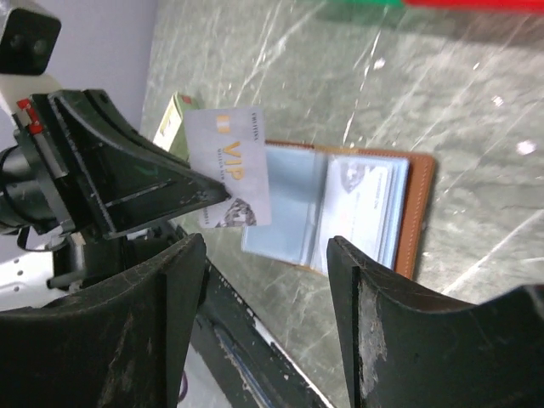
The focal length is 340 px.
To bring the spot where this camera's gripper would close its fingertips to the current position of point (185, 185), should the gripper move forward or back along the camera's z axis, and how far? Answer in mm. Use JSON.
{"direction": "forward", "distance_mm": 77}

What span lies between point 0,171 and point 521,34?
0.315 meters

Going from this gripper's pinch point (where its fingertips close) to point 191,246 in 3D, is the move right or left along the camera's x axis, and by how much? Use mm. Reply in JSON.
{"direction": "left", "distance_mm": 31}

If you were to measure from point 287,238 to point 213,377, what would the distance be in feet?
0.771

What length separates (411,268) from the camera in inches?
8.28

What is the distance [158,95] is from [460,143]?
516 mm

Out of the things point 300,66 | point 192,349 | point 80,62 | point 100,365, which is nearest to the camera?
point 100,365

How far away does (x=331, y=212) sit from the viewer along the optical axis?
25.5 cm

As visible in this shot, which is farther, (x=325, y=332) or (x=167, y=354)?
(x=325, y=332)

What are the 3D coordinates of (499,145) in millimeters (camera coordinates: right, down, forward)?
(119, -30, 178)

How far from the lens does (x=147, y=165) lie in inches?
8.57

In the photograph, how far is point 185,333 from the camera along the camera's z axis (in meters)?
0.120

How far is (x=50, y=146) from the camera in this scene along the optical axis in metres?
0.200

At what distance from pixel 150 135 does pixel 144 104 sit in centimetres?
7.1

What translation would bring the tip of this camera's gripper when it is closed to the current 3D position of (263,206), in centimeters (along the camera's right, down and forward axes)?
(-0.7, -1.3, 8.9)

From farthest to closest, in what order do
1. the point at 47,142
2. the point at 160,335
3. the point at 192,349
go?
1. the point at 192,349
2. the point at 47,142
3. the point at 160,335

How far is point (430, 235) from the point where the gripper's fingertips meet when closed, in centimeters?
11.3

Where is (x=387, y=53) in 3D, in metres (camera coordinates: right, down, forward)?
(0.076, -0.103, 0.233)

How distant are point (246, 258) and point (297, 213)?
0.112m

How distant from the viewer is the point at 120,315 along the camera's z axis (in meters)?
0.071

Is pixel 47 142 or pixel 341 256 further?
pixel 47 142

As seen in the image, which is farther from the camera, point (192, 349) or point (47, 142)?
point (192, 349)

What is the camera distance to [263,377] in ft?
1.092

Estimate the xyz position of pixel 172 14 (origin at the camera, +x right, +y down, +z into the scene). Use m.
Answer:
(-0.172, -0.304, 0.536)

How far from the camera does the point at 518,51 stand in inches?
6.77

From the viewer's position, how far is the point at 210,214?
0.795 feet
